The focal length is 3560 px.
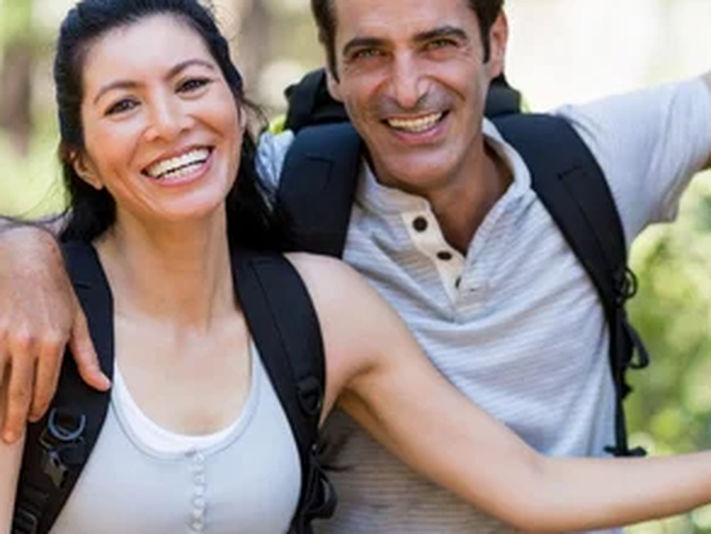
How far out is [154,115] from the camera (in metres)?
5.64

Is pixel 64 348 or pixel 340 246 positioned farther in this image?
pixel 340 246

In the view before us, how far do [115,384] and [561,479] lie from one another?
3.23ft

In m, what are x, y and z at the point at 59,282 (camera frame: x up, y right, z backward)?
(-0.02, -0.46, -5.58)

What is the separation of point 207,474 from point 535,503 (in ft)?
2.63

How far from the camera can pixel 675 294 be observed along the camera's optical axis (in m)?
11.2

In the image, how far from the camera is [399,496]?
6.41 m

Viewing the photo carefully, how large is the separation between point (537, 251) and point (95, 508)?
1.34m

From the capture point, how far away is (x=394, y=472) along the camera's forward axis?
252 inches

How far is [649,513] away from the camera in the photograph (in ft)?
20.2

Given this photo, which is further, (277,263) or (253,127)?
(253,127)

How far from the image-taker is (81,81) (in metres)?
5.75

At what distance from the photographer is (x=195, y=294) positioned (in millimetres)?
5832

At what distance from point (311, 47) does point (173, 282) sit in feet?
109

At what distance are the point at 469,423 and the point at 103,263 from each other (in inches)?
27.7

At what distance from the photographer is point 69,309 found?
5.48m

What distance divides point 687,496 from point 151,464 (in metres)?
1.13

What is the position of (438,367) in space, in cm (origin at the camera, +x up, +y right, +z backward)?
(-18, 15, -631)

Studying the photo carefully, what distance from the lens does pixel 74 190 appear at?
235 inches

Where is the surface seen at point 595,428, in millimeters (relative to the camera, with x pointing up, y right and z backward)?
(-300, 446, -6590)

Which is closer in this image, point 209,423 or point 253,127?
point 209,423
